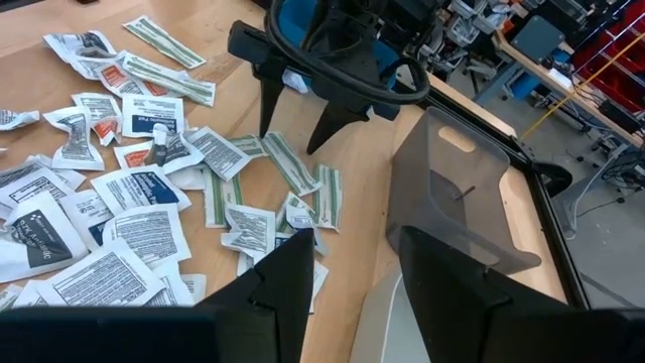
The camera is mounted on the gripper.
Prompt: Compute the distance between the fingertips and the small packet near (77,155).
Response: Around 245 mm to the small packet near (77,155).

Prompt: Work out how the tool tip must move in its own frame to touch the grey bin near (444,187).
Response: Go 162 mm right, 115 mm down and 346 mm forward.

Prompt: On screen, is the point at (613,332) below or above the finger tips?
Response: The point at (613,332) appears below the finger tips in the picture.

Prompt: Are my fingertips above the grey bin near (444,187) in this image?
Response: No.

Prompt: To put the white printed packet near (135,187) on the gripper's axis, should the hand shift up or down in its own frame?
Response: You'd move down.

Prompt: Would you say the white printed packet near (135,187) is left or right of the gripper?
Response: From what I can see, left.

